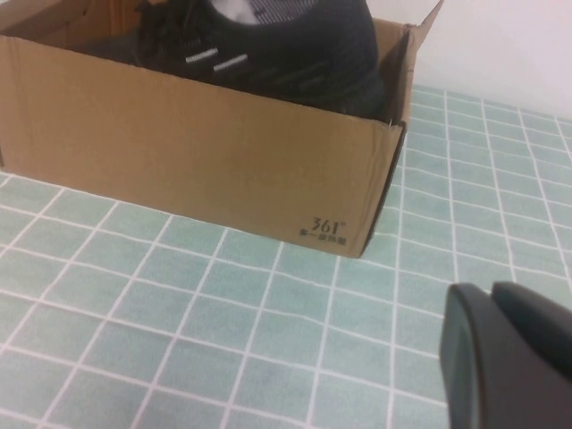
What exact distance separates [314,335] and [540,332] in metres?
0.282

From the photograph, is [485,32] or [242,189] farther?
[485,32]

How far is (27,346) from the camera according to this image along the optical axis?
0.335 m

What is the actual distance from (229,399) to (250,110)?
186 millimetres

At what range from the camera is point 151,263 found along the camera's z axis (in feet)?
1.321

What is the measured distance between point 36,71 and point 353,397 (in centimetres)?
31.2

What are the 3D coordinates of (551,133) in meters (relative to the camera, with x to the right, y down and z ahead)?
(0.327, -0.113, 0.666)

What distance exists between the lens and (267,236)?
44.1cm

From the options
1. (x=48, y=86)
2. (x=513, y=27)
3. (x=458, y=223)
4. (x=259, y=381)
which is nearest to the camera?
(x=259, y=381)

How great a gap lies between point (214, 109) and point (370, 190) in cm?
12.4

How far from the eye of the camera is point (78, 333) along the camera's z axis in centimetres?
34.7

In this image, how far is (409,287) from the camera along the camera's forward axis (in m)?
0.420

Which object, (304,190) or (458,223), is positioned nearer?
(304,190)

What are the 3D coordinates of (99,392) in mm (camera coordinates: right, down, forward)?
(-107, 97, 318)

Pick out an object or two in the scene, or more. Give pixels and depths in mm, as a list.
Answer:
- box (206, 152): 398 mm

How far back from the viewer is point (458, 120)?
661mm

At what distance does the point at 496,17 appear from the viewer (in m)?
0.667

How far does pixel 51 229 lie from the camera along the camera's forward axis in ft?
1.367
